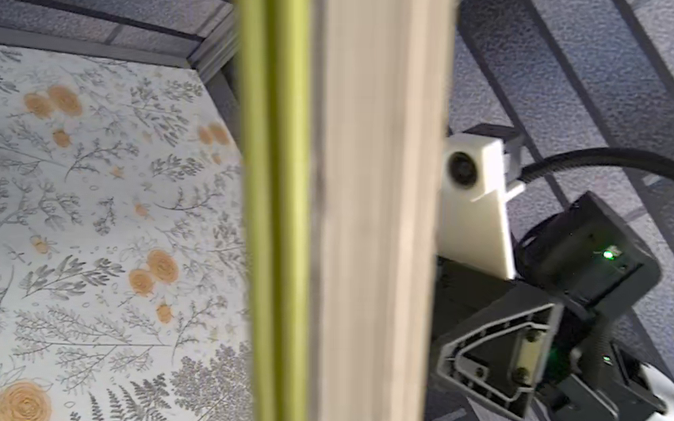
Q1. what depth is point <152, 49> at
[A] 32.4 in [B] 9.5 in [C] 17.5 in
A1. A

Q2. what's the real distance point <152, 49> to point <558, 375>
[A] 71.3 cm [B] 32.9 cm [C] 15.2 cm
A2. A

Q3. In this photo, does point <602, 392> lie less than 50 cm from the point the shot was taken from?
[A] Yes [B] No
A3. A

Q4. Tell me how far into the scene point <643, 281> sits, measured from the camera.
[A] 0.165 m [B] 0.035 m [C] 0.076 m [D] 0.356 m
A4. D

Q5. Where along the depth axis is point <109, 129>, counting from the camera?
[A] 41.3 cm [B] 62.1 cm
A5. B

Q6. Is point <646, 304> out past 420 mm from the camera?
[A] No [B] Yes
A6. B

